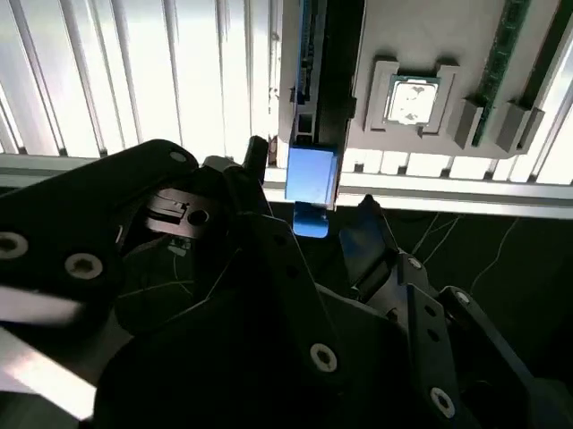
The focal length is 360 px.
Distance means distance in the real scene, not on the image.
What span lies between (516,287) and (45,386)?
176.5 cm

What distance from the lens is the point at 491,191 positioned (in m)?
0.33

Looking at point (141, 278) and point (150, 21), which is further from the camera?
point (141, 278)

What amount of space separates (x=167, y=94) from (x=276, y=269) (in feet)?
0.86

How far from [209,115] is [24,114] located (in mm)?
168

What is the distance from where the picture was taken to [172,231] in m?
0.10

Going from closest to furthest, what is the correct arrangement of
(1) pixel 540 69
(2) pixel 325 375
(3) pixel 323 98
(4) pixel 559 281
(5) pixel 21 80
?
1. (2) pixel 325 375
2. (3) pixel 323 98
3. (1) pixel 540 69
4. (5) pixel 21 80
5. (4) pixel 559 281

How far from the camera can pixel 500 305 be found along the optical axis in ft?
5.02

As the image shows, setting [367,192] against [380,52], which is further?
[367,192]

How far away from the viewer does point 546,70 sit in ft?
0.83

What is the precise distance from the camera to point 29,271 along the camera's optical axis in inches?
2.25

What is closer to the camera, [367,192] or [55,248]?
[55,248]

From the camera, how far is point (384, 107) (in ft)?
0.91

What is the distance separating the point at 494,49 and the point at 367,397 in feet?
0.91

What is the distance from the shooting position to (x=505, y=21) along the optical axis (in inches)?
9.56

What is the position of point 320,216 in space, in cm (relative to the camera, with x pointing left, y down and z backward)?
(-1.7, 0.2, -16.5)

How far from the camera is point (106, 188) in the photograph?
0.263 feet

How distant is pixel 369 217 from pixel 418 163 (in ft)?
0.66

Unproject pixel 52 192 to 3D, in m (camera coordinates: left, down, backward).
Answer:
(0.048, -0.004, -0.073)

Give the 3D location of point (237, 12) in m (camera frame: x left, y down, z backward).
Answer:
(0.036, -0.150, -0.263)

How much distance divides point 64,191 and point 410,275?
0.10m

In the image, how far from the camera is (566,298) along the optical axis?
1492 mm

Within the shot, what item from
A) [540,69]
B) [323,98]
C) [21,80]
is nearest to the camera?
[323,98]
